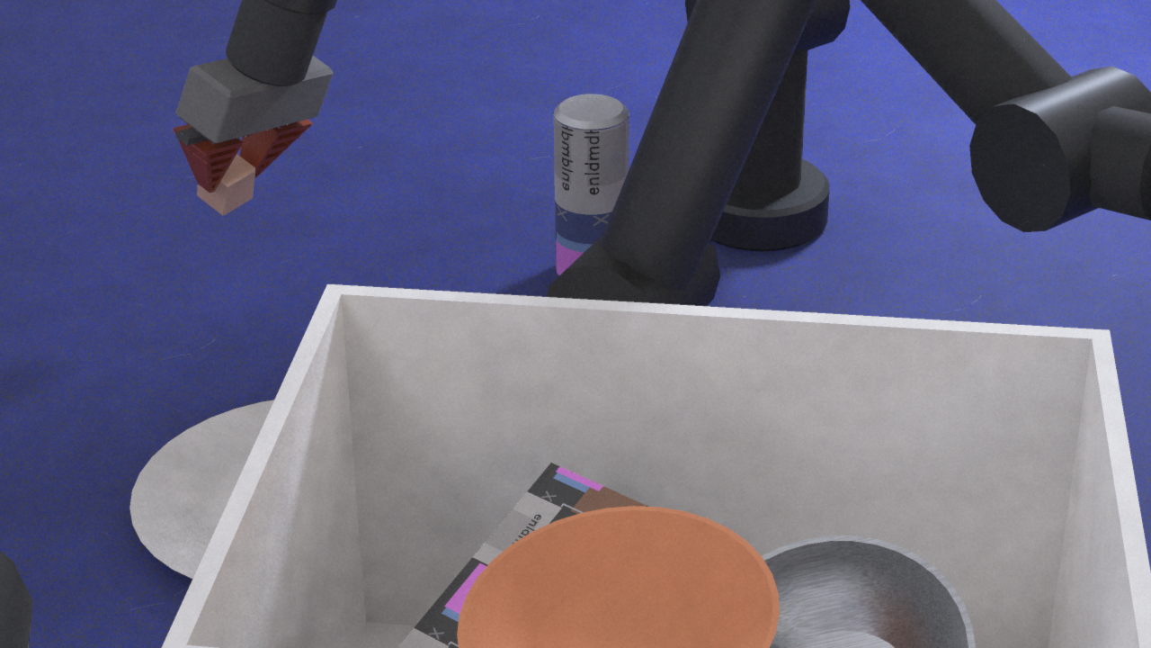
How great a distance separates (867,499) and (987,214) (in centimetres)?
56.1

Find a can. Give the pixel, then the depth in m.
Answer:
[587,170], 1.470 m

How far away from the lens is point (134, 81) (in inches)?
72.34

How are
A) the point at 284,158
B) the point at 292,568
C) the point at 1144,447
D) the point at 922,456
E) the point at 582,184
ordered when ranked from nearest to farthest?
the point at 292,568 < the point at 922,456 < the point at 1144,447 < the point at 582,184 < the point at 284,158

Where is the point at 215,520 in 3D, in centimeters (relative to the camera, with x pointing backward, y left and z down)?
(-128.0, 22.0, 12.0)

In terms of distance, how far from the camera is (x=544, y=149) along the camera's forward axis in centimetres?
171.7

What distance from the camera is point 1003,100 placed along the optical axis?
128.0cm

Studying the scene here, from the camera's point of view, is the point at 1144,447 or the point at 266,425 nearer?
the point at 266,425

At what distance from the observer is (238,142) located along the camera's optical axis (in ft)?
4.607

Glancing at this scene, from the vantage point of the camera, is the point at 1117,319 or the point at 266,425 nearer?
the point at 266,425

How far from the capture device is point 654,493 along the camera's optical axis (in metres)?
1.125

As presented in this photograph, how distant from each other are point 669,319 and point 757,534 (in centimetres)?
14.1

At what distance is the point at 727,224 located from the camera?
1.561 meters

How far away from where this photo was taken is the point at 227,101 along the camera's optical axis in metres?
1.358

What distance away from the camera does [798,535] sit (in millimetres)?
1127

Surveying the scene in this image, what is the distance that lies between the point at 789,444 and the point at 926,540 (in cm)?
9.4

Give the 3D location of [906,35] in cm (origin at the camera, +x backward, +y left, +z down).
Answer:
(-133.8, -21.1, -18.4)

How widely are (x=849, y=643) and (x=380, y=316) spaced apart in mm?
299
